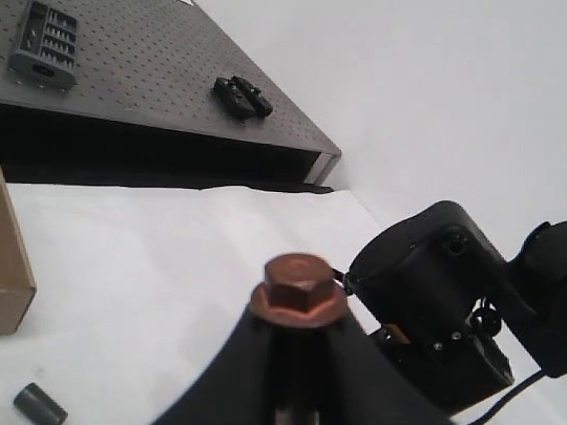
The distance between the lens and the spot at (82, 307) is 46 cm.
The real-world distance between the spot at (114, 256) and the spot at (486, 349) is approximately 37 cm.
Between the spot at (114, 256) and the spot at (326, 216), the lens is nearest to the spot at (114, 256).
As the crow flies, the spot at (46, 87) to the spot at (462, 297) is 51 cm.
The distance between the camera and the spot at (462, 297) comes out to 32 cm.
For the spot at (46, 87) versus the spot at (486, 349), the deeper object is the spot at (46, 87).
